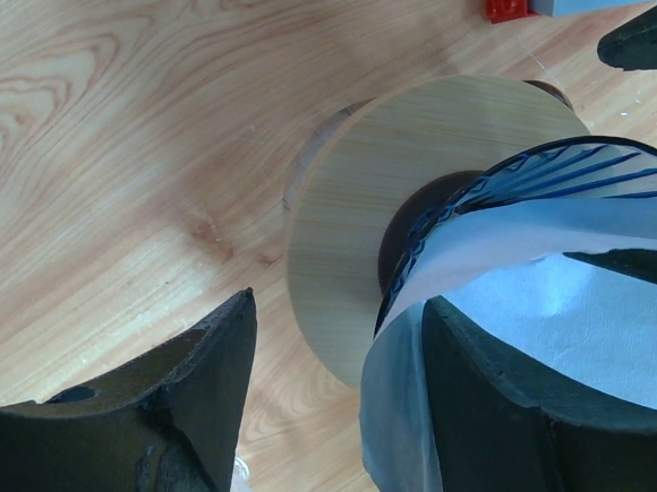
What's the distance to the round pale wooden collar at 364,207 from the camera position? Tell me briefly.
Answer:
Looking through the camera, the round pale wooden collar at 364,207 is about 0.152 m away.
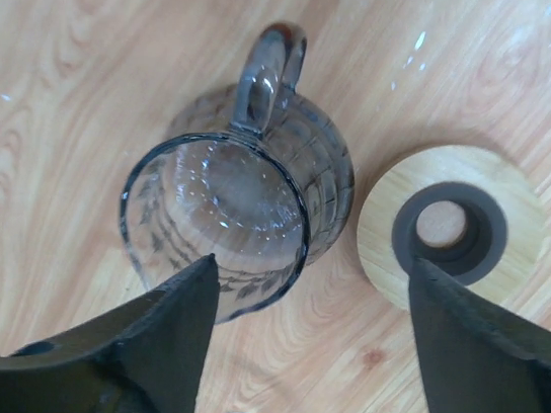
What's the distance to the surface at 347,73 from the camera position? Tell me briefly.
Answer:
Looking through the camera, the surface at 347,73 is about 0.239 m away.
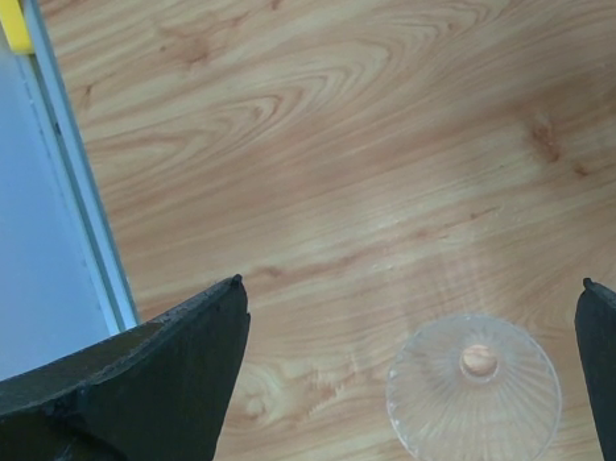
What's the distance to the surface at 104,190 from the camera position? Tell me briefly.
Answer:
Looking through the camera, the surface at 104,190 is about 0.465 m away.
